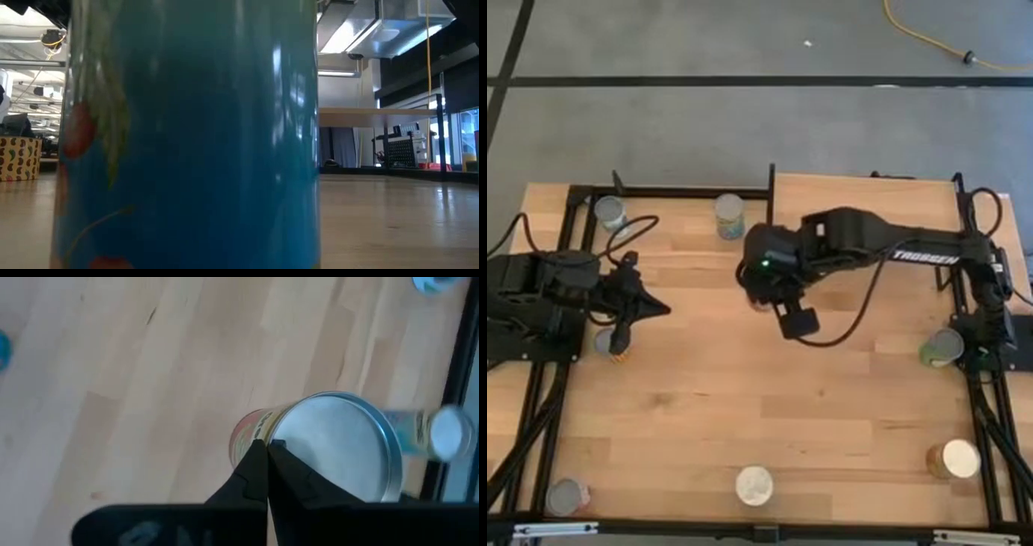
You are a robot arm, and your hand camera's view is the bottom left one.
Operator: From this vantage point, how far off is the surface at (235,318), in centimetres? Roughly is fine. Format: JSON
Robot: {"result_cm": 35}
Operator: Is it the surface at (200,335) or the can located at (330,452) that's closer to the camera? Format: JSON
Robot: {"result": "can located at (330,452)"}
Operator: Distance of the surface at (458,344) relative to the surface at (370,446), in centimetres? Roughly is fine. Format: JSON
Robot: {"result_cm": 43}
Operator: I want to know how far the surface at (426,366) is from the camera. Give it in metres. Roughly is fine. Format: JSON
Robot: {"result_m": 0.40}
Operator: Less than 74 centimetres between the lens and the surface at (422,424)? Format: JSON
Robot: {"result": true}
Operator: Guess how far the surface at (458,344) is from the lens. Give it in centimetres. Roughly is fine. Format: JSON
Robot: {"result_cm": 41}
